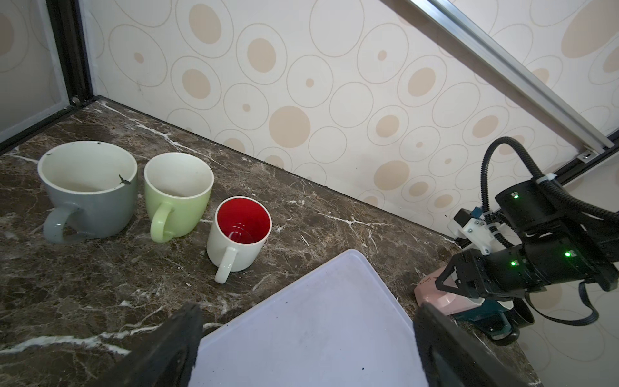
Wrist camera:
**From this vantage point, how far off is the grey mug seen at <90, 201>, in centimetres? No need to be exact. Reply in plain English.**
23 centimeters or so.

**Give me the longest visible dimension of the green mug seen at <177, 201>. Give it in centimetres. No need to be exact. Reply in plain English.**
That's around 12 centimeters.

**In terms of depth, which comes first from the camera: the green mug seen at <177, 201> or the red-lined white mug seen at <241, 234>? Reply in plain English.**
It looks like the green mug is nearer.

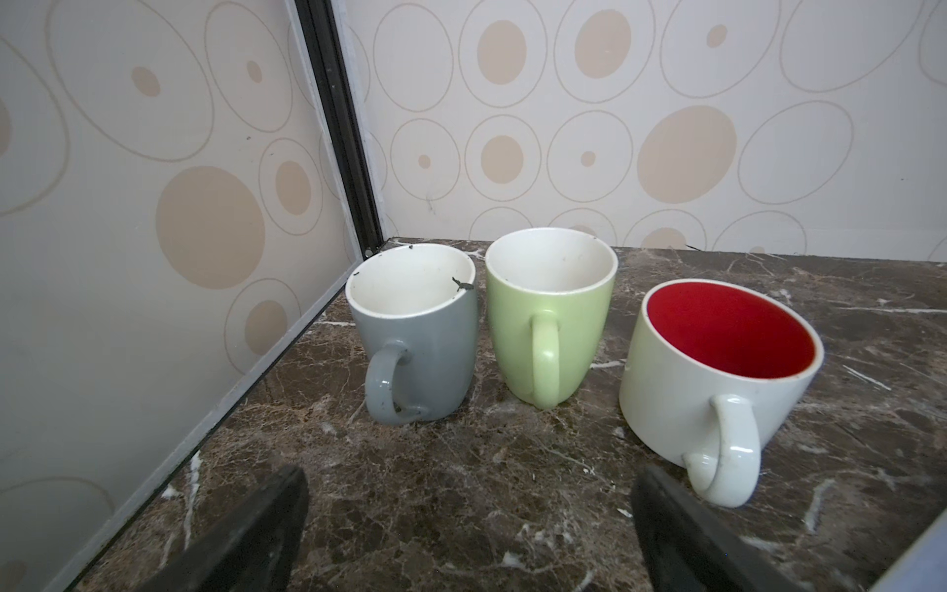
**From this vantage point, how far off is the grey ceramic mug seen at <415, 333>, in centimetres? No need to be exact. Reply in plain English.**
18 centimeters or so.

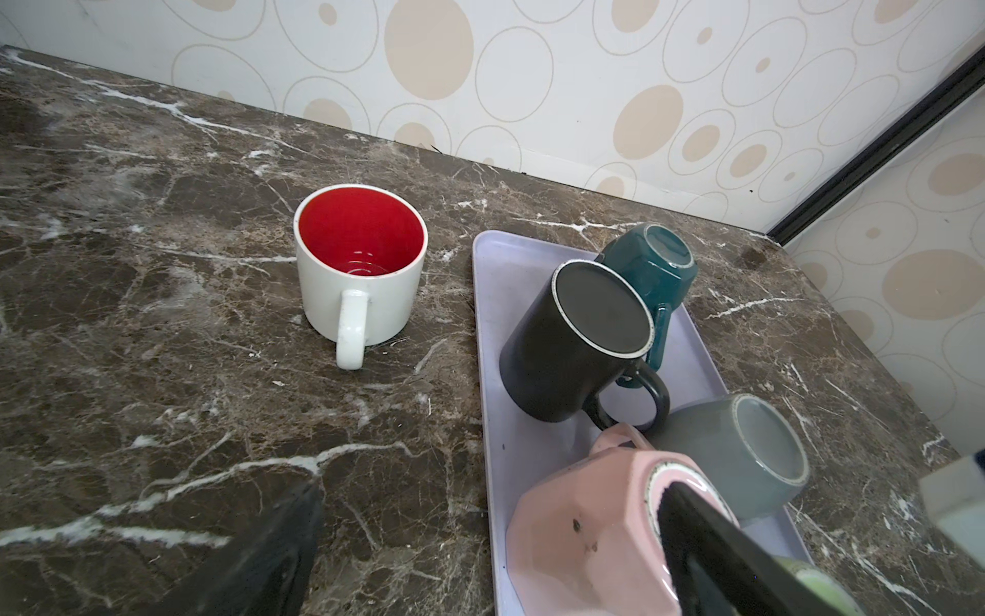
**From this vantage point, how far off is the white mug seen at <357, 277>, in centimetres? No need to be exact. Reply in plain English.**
20 centimeters or so.

